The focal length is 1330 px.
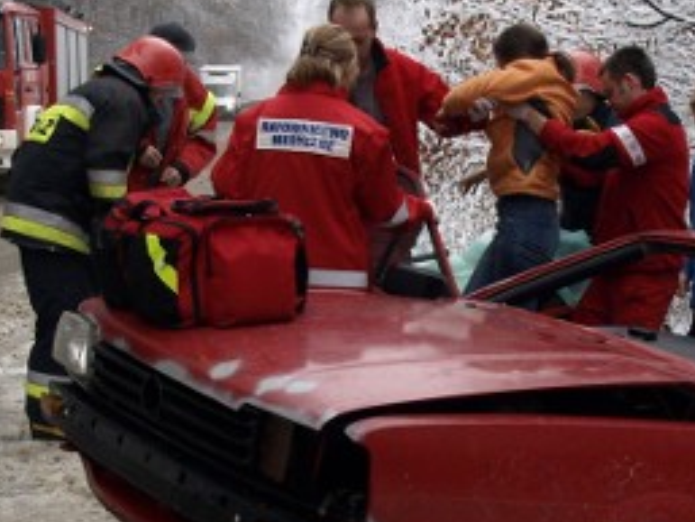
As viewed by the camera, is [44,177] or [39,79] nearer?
[44,177]

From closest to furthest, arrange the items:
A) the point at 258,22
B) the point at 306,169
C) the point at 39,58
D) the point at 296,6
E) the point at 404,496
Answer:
the point at 404,496 → the point at 306,169 → the point at 39,58 → the point at 258,22 → the point at 296,6

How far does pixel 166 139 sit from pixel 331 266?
1.28m

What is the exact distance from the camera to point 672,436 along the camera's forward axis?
10.7ft

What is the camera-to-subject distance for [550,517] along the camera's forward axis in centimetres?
311

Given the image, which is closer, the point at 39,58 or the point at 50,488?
the point at 50,488

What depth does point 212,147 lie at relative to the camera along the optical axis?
19.8 feet

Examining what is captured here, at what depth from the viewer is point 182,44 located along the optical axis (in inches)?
235

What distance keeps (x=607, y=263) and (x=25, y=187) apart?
2.35 meters

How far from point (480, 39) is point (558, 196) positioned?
533 cm

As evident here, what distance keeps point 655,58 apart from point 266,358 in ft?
20.8

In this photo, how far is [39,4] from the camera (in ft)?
63.4

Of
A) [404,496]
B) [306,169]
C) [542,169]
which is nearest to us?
[404,496]

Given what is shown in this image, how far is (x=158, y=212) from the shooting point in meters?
4.08

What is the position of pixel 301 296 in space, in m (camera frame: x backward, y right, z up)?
(-4.11, -0.14, -0.11)

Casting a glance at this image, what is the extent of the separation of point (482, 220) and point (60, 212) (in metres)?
8.30

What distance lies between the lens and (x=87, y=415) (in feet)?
12.8

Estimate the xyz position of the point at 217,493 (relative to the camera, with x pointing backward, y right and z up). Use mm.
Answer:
(-3326, -327, -586)

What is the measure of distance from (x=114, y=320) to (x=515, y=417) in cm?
143

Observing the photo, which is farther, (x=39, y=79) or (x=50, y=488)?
(x=39, y=79)

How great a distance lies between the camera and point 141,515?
3.72m

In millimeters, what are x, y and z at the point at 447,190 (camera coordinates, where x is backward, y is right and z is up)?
(-14943, 1124, 775)

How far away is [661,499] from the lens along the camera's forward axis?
3.21 metres
